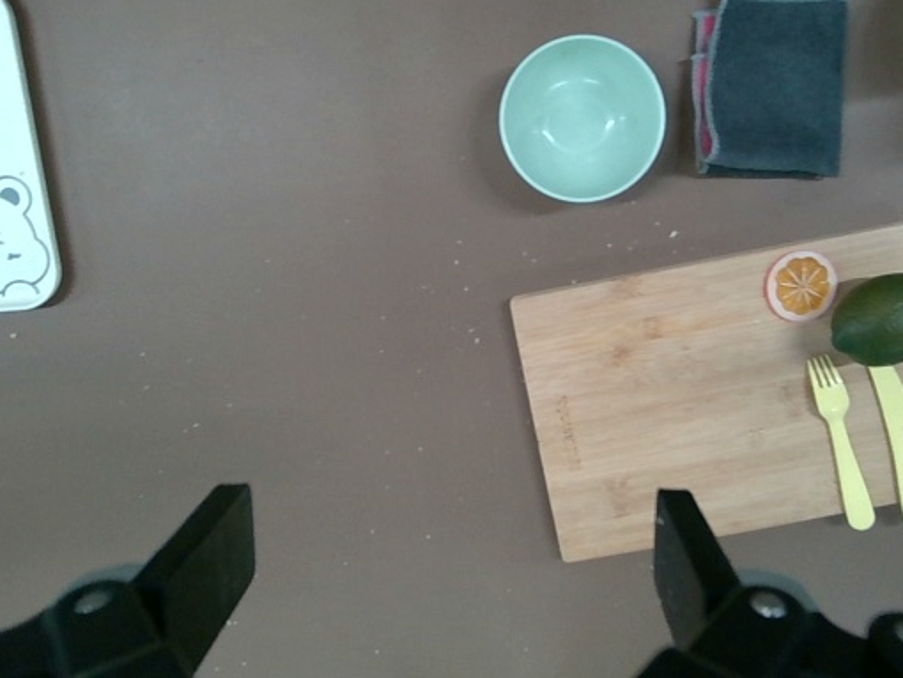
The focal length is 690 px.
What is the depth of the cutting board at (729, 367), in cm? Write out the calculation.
True span ≈ 23.5 cm
Edges: (709, 261), (760, 527)
Apparent span = sqrt((760 - 709)^2 + (527 - 261)^2) = 271 px
Depth = focal length * true span / apparent span = 690 * 23.5 / 271 = 59.8 cm
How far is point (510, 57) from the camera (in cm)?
54.3
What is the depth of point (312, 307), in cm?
57.4
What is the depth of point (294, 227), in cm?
56.5
